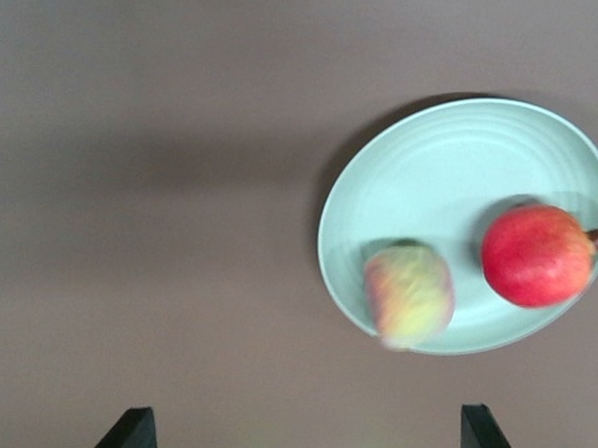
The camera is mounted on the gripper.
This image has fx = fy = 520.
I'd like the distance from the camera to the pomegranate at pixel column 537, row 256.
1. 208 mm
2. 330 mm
2.
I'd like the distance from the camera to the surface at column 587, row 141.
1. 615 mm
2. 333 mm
2.
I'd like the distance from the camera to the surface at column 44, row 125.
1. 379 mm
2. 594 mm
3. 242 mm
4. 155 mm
1.
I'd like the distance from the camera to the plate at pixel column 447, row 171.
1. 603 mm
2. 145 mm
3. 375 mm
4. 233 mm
3.
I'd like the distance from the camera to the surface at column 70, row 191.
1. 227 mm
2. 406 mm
2.
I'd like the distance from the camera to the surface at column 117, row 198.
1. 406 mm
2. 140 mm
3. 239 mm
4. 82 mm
1.
